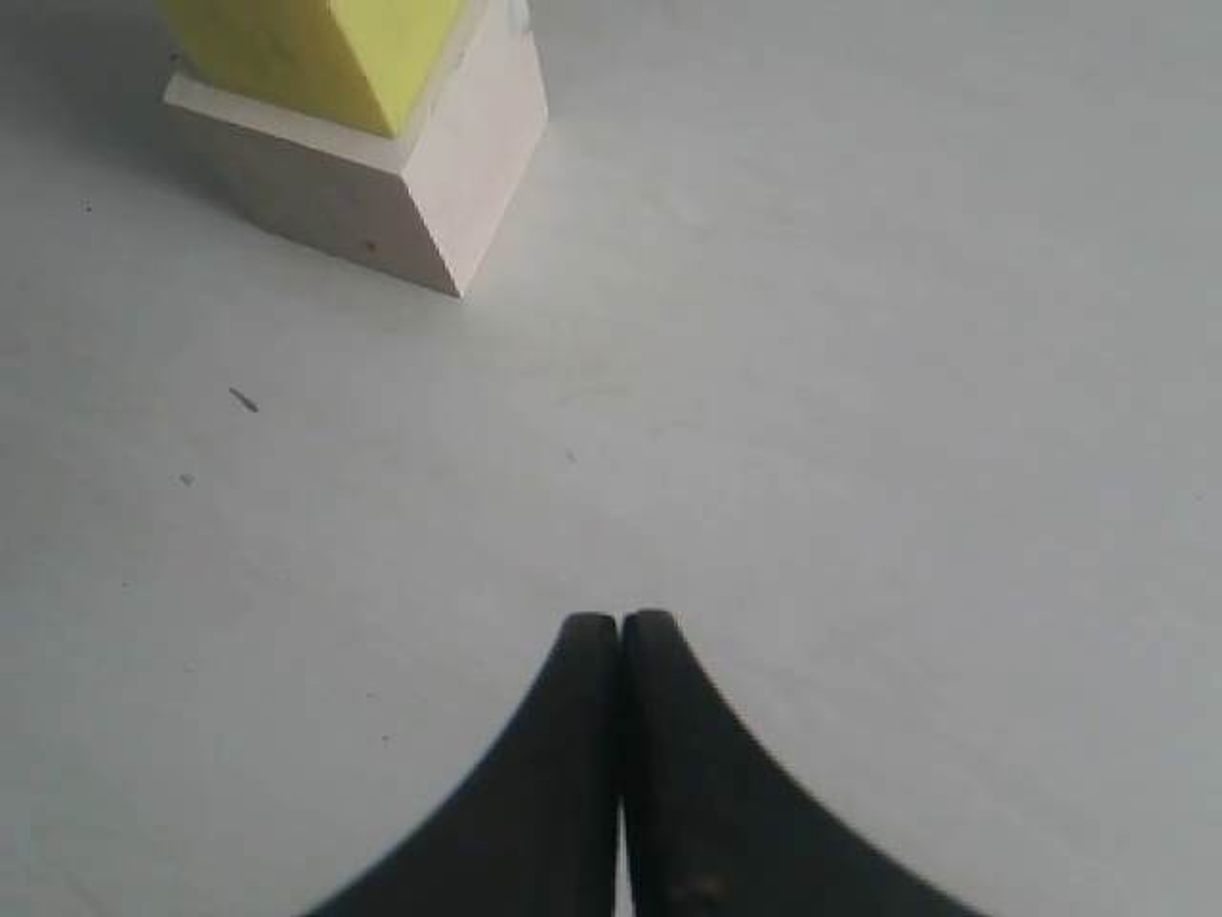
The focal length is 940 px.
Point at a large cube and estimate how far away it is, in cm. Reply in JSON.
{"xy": [409, 205], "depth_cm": 27.9}
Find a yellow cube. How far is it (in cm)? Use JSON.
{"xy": [346, 62], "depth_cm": 23.7}
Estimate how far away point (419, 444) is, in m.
0.323
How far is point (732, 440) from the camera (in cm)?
31.6
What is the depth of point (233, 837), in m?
0.289
